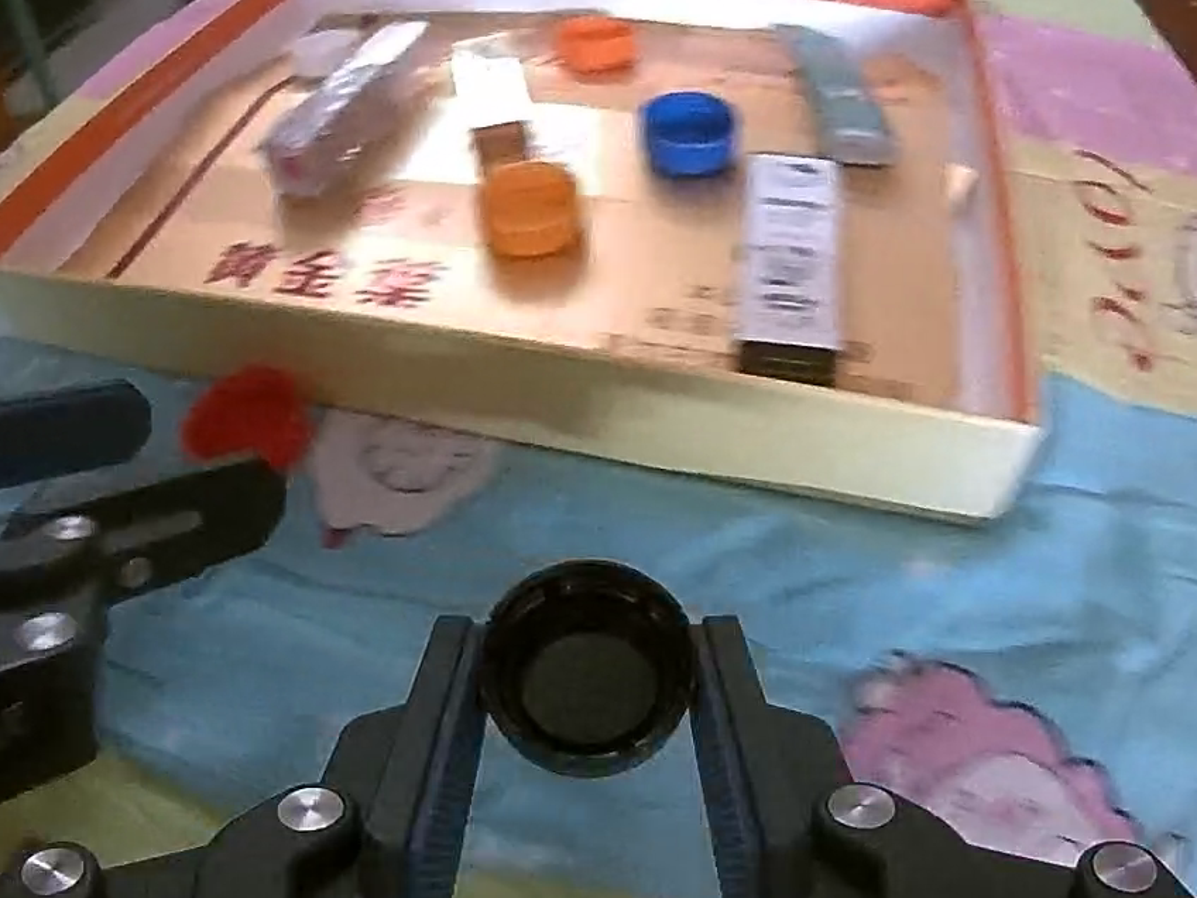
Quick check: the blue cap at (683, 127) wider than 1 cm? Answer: Yes.
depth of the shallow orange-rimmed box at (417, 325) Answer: Approx. 17.4 cm.
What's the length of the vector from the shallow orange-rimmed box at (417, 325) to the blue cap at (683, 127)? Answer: Approx. 12.5 cm.
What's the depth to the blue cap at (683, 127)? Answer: Approx. 25.7 cm.
